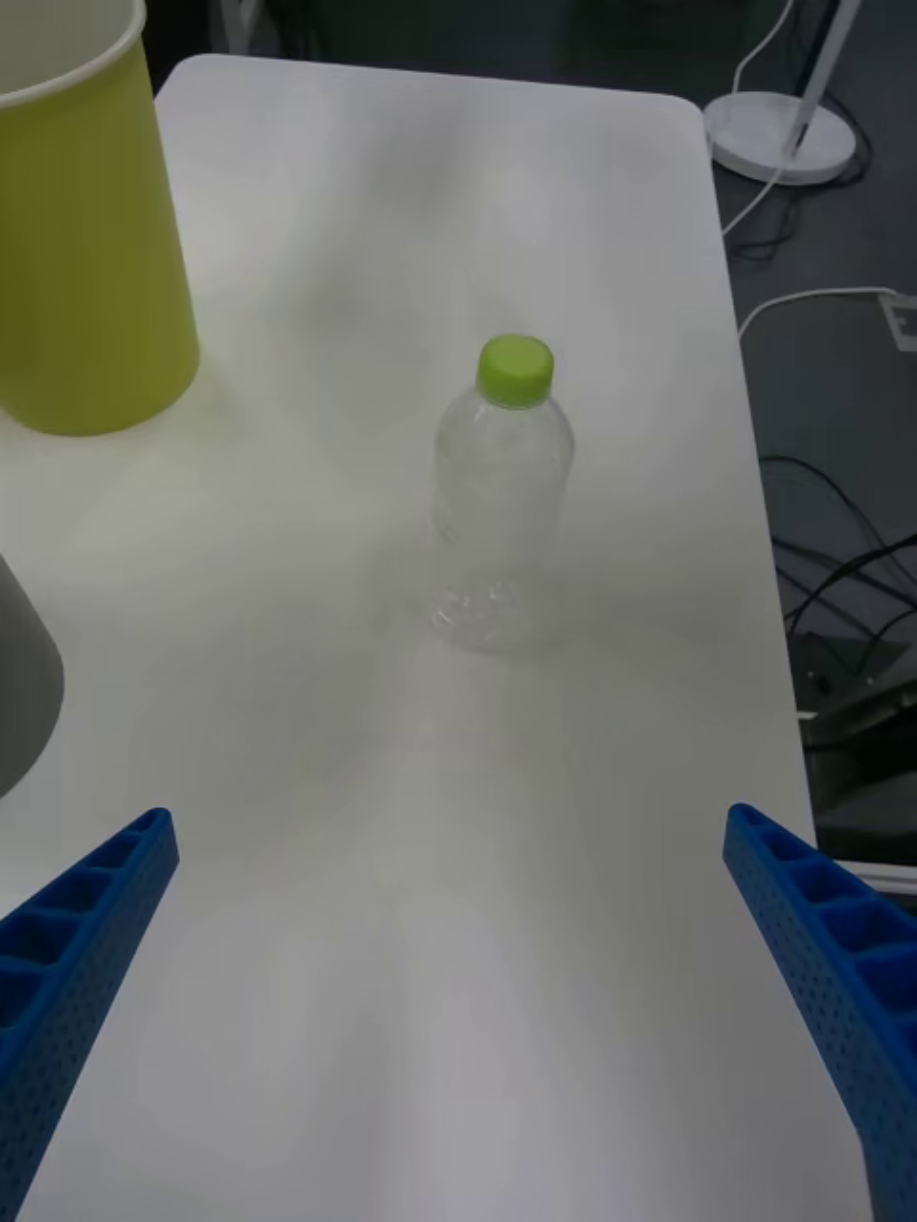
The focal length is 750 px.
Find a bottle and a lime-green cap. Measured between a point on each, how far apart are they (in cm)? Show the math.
Bottle: pixel (505, 461), depth: about 32.8 cm
Lime-green cap: pixel (507, 371), depth: about 30.0 cm
Offset in the image plane: about 3.0 cm
Depth offset = 32.8 - 30.0 = 2.8 cm
Straight-line distance = sqrt(offset in the image plane^2 + depth offset^2) = sqrt(3.0^2 + 2.8^2) = 4.1 cm
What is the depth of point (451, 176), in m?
0.751
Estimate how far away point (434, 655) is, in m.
0.466
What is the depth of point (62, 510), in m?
0.512
